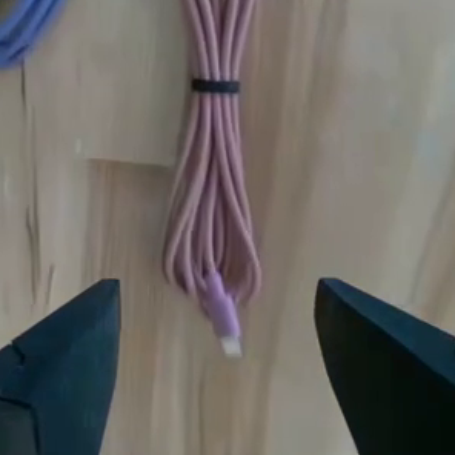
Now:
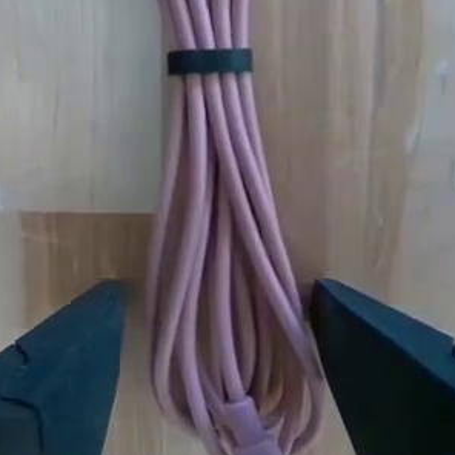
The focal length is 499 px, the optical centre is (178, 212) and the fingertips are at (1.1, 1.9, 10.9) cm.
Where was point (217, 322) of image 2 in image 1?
[203, 232]
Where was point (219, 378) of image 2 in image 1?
[201, 263]
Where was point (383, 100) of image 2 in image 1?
[311, 110]
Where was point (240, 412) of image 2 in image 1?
[214, 286]
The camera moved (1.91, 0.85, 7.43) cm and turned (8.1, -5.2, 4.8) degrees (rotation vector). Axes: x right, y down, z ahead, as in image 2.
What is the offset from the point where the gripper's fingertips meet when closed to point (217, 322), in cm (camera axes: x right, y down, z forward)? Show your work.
Match in image 1: (203, 232)
Lens distortion: small
Without the rotation = (203, 232) rotated by (-8.1, 5.2, -4.8) degrees = (254, 300)
Parallax in x = 254 − 217 = 37 px
Pixels from centre = 254 − 178 = 76 px
Depth = (focal length × move right − pixels from centre × move ahead) / parallax = (499 × 1.91 − 76 × 7.43) / 37 = (953.09 − 564.68) / 37 = 388.41 / 37 = 10.5 cm
Right of the camera = (x − centre x) × depth / focal length = (217 − 178) × 10.5 / 499 = 0.8 cm
Down from the camera = (y − centre y) × depth / focal length = (322 − 212) × 10.5 / 499 = 2.3 cm
From the fingertips = (right, down, depth) − fingertips = (0.8, 2.3, 10.5) − (1.1, 1.9, 10.9) = (-0.3, 0.4, -0.4) cm
Between the fingers? yes
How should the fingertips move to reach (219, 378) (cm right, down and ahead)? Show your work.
Match in image 1: (201, 263)
Lens distortion: small
Without the rotation = (201, 263) rotated by (-8.1, 5.2, -4.8) degrees = (255, 332)
Parallax in y = 332 − 378 = -46 px
Pixels from centre = 332 − 212 = 120 px
Depth = (focal length × move down − pixels from centre × move ahead) / parallax = (499 × 0.85 − 120 × 7.43) / (-46) = (424.15 − 891.6) / (-46) = -467.45 / (-46) = 10.2 cm
Right of the camera = (x − centre x) × depth / focal length = (219 − 178) × 10.2 / 499 = 0.8 cm
Down from the camera = (y − centre y) × depth / focal length = (378 − 212) × 10.2 / 499 = 3.4 cm
From the fingertips = (right, down, depth) − fingertips = (0.8, 3.4, 10.2) − (1.1, 1.9, 10.9) = (-0.3, 1.5, -0.7) cm
Between the fingers? maybe
